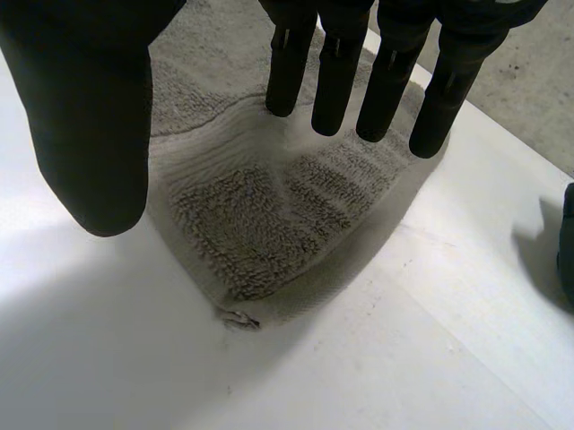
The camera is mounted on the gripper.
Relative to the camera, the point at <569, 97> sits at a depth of 53cm.
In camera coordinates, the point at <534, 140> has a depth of 57cm.
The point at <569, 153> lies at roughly 55cm from the camera.
